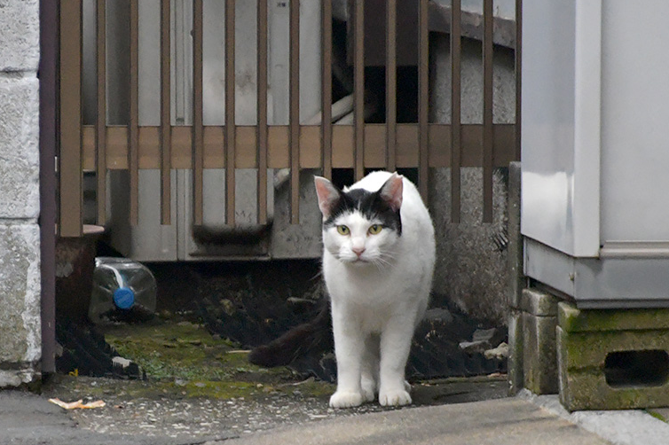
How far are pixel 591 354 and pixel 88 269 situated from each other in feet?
17.3

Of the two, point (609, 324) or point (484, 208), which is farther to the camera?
point (484, 208)

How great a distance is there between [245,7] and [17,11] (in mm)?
5214

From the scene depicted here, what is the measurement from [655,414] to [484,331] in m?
4.88

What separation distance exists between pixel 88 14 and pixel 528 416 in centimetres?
700

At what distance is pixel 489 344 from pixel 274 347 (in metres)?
1.61

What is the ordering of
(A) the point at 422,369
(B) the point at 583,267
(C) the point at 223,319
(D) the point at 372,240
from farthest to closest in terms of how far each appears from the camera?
(C) the point at 223,319 → (A) the point at 422,369 → (D) the point at 372,240 → (B) the point at 583,267

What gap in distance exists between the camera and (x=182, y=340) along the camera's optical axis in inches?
486

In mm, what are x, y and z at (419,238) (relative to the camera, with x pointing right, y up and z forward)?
(339, -62, 9406)

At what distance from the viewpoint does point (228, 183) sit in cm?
970

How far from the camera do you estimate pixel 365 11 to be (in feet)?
45.5

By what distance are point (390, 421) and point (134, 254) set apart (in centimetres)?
667

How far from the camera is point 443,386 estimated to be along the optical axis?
987cm

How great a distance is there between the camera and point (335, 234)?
28.8ft

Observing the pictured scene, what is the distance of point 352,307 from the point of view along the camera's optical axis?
9.03 m

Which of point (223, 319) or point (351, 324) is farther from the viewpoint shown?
point (223, 319)

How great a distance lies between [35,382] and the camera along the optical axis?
9.10 metres

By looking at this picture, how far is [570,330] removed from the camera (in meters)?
7.32

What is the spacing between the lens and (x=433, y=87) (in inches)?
550

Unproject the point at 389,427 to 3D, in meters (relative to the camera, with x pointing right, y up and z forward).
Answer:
(0.18, -0.66, 7.53)

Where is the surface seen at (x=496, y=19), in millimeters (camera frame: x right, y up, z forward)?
(823, 1035, 11947)

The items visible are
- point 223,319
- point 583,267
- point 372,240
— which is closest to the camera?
point 583,267

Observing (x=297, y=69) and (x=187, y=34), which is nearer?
(x=297, y=69)
